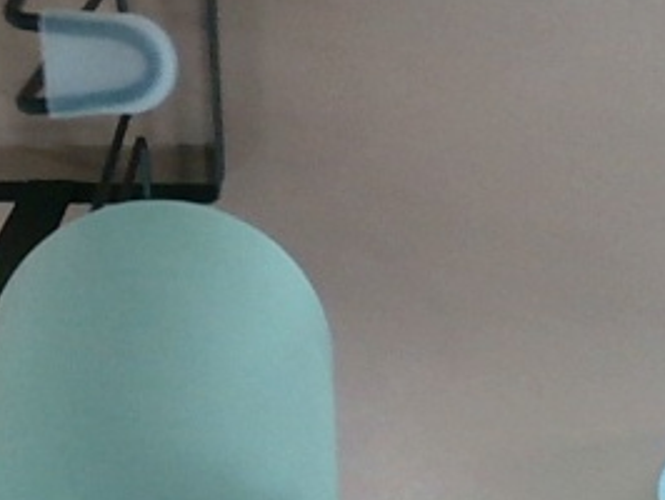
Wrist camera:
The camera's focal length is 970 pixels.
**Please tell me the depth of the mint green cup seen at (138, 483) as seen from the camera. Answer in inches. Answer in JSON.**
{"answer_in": 4.9}

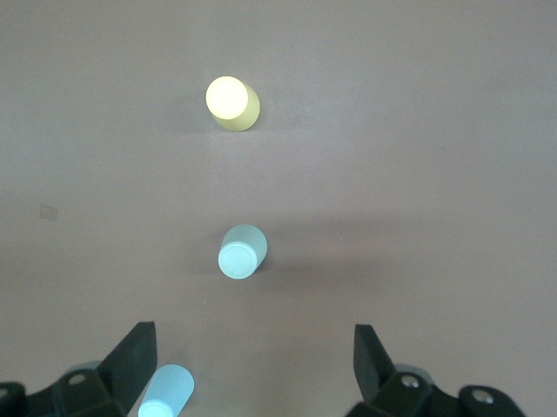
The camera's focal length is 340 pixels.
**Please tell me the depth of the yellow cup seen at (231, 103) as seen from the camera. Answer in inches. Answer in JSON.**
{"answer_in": 17.5}

